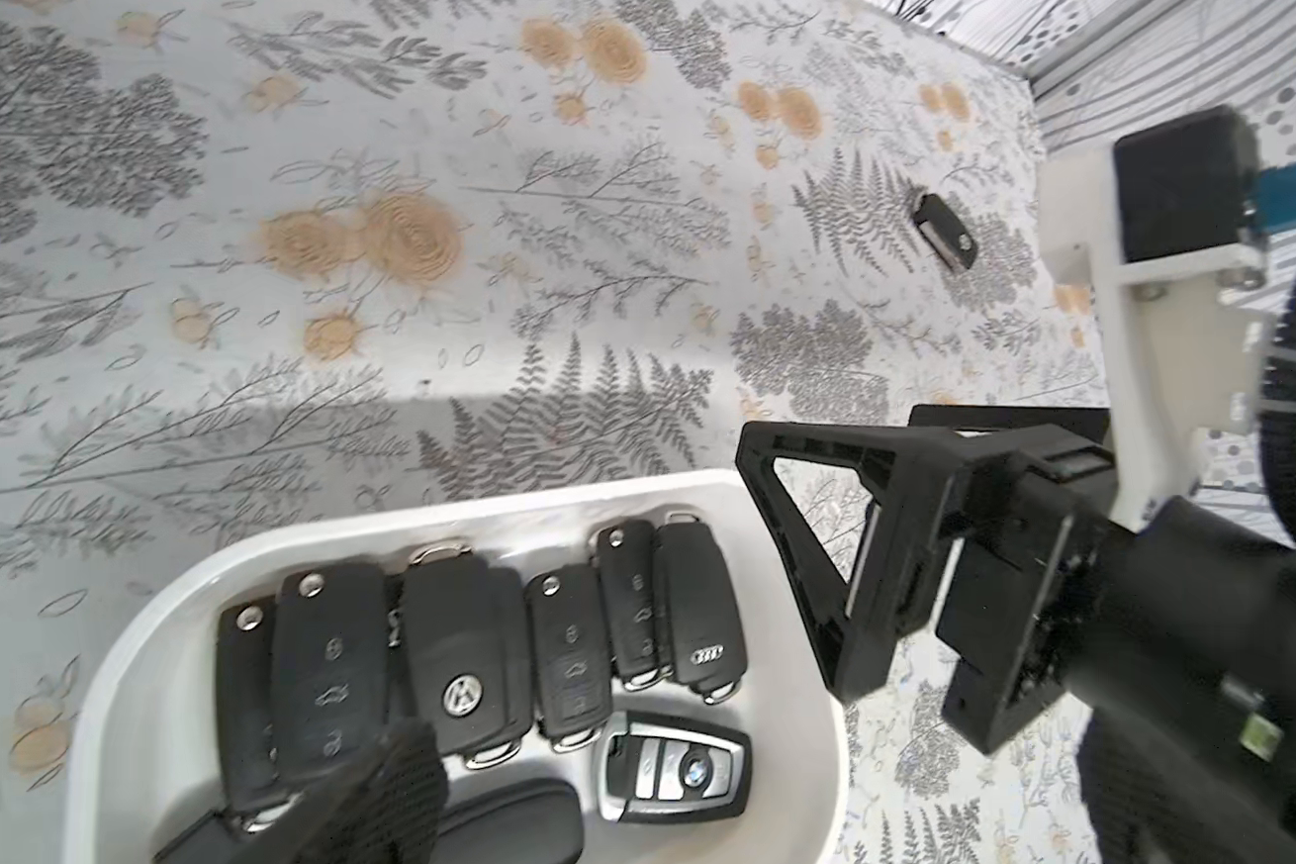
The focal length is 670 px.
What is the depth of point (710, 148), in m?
0.43
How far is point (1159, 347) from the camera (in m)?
0.17
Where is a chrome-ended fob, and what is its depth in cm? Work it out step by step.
Pixel: (676, 766)
Endpoints: (596, 765), (751, 773)
Size in pixels = sqrt((751 - 596)**2 + (773 - 765)**2) = 155 px
Real size ~ 7.4 cm
Depth = focal length * real size / size in pixels = 670 * 7.4 / 155 = 32.0 cm
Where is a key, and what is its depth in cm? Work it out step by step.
Pixel: (564, 593)
Endpoints: (535, 662), (607, 653)
Size in pixels = sqrt((607 - 535)**2 + (662 - 653)**2) = 73 px
Real size ~ 3.0 cm
Depth = focal length * real size / size in pixels = 670 * 3.0 / 73 = 27.5 cm
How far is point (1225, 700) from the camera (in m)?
0.14
